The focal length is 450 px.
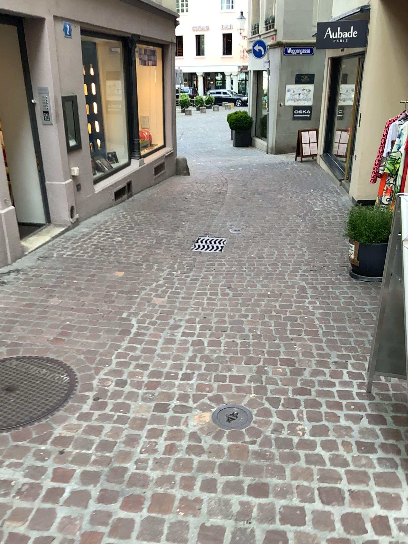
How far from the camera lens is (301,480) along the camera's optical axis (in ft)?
6.35

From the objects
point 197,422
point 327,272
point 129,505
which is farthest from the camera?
point 327,272

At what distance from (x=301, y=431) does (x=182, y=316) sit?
5.14 ft

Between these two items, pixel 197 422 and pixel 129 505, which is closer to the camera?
pixel 129 505

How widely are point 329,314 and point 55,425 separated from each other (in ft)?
7.15

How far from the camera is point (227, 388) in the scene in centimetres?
264

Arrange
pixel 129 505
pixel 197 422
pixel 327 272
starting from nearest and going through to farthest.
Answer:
1. pixel 129 505
2. pixel 197 422
3. pixel 327 272

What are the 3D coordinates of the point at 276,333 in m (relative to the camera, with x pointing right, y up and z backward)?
(0.53, -0.49, -3.29)

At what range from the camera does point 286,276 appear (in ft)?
14.4

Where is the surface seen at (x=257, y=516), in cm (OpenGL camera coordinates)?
(21, -98, -177)

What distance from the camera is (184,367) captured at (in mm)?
2879

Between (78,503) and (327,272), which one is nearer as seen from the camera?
(78,503)

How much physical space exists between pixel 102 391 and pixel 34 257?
2.73m

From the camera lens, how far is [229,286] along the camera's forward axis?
4.20 m

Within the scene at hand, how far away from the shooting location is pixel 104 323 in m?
3.46

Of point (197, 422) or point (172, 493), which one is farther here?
point (197, 422)

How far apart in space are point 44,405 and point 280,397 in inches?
51.4

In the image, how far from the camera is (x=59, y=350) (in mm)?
3057

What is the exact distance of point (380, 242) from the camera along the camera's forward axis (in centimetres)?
408

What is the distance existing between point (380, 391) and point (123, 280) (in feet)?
8.44

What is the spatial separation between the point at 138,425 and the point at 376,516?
3.85 ft

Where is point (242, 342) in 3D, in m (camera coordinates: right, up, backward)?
(0.28, -0.54, -3.19)

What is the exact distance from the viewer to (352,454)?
2066 mm
